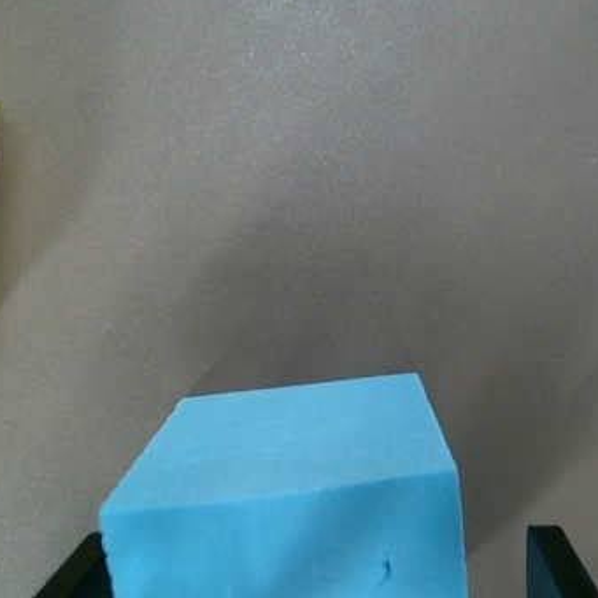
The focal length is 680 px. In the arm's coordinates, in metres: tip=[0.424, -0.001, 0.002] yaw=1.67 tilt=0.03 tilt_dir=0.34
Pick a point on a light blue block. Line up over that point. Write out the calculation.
Light blue block: at (284, 544)
Spot straight below the gripper: (327, 540)
Error right in the image ≈ -0.003 m
Error up in the image ≈ 0.025 m
Image right, in the arm's axes = (cos(yaw), sin(yaw)) = (cos(1.67), sin(1.67)) = (-0.099, 0.995)
Image up, in the arm's axes = (-sin(yaw), cos(yaw)) = (-0.995, -0.099)
Move = error right × image right + error up × image up = -0.003 × (-0.099, 0.995) + 0.025 × (-0.995, -0.099) = (-0.025, -0.005) m
New position = tip + move = (0.424, -0.001) + (-0.025, -0.005) = (0.399, -0.006) m
Length of the move = √((-0.025)² + (-0.005)²) = 0.025 m
Lined up before the move (within 0.02 m)? 0.025 ≥ 0.02, so no
